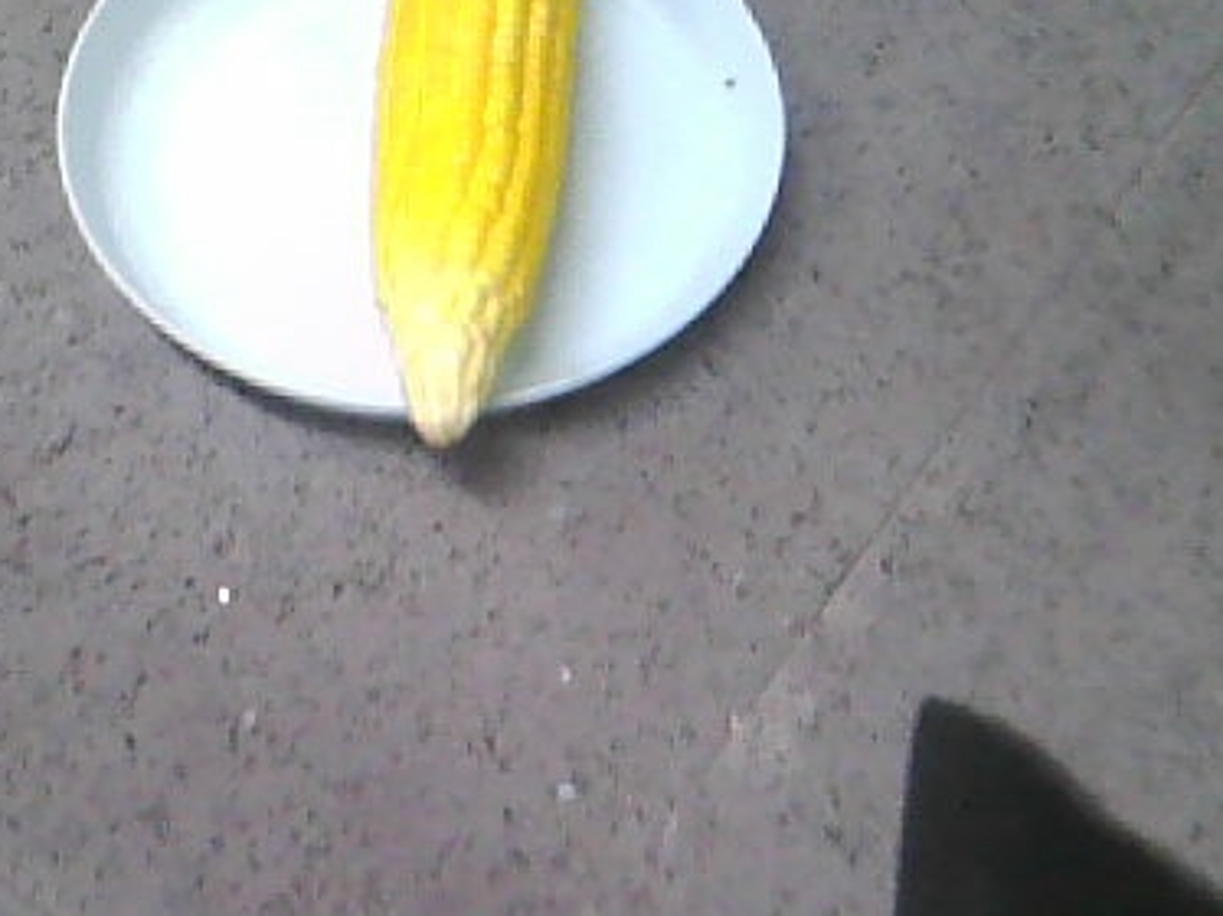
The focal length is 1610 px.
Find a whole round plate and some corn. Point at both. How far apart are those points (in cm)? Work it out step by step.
Whole round plate: pixel (220, 73), depth ≈ 43.6 cm
Corn: pixel (482, 21), depth ≈ 38.1 cm
Offset in the image plane ≈ 6.8 cm
Depth offset = 43.6 - 38.1 = 5.5 cm
Distance = √(offset in the image plane² + depth offset²) = √(6.8² + 5.5²) = 8.7 cm
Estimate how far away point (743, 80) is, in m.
0.423
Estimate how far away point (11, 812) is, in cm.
34.2
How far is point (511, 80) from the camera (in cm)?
37.3
